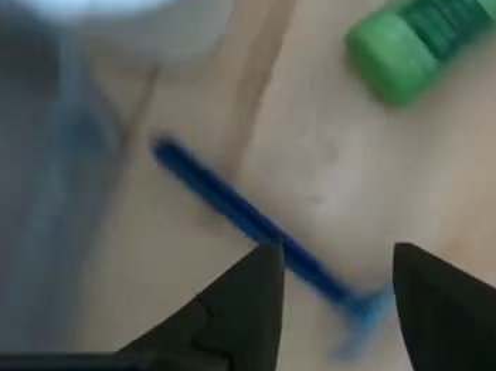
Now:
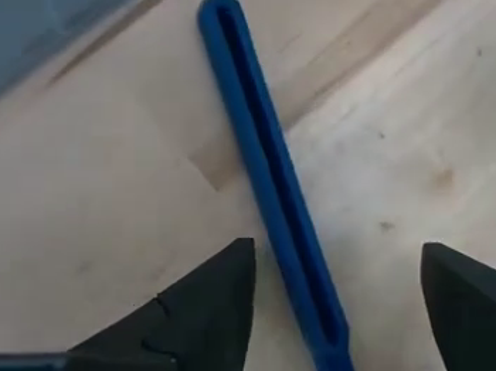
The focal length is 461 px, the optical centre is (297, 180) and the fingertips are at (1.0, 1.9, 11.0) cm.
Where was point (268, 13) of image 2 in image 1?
[188, 121]
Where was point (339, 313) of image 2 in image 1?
[311, 258]
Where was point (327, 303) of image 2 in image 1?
[302, 257]
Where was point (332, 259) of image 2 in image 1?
[294, 230]
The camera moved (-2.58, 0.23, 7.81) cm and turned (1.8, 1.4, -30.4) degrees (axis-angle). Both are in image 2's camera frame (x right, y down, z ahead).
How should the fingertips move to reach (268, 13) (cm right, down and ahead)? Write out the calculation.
Same point in image 1: (188, 121)
Lens distortion: small
With the camera's turn undone = (188, 121) rotated by (-1.8, -1.4, 30.4) degrees = (218, 85)
Disparity in y = 85 - 13 = 72 px
Pixels from centre = 85 - 180 = -95 px
Depth = (focal length * move down - pixels from centre * move ahead) / disparity = (461 * 0.23 - (-95) * 7.81) / 72 = (106.03 - (-741.95)) / 72 = 847.98 / 72 = 11.8 cm
Right of the camera = (x - centre x) * depth / focal length = (268 - 297) * 11.8 / 461 = -0.7 cm
Down from the camera = (y - centre y) * depth / focal length = (13 - 180) * 11.8 / 461 = -4.3 cm
Offset = (right, down, depth) - fingertips = (-0.7, -4.3, 11.8) - (1.0, 1.9, 11.0) = (-1.7, -6.2, 0.8) cm
Between the fingers? no
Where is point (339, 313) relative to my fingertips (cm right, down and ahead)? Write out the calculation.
Same point in image 1: (311, 258)
Lens distortion: small
With the camera's turn undone = (311, 258) rotated by (-1.8, -1.4, 30.4) degrees = (255, 266)
Disparity in x = 255 - 339 = -84 px
Pixels from centre = 255 - 297 = -42 px
Depth = (focal length * move right - pixels from centre * move ahead) / disparity = (461 * (-2.58) - (-42) * 7.81) / (-84) = (-1189.38 - (-328.02)) / (-84) = -861.36 / (-84) = 10.3 cm
Right of the camera = (x - centre x) * depth / focal length = (339 - 297) * 10.3 / 461 = 0.9 cm
Down from the camera = (y - centre y) * depth / focal length = (313 - 180) * 10.3 / 461 = 3.0 cm
Offset = (right, down, depth) - fingertips = (0.9, 3.0, 10.3) - (1.0, 1.9, 11.0) = (-0.1, 1.1, -0.7) cm
Between the fingers? yes
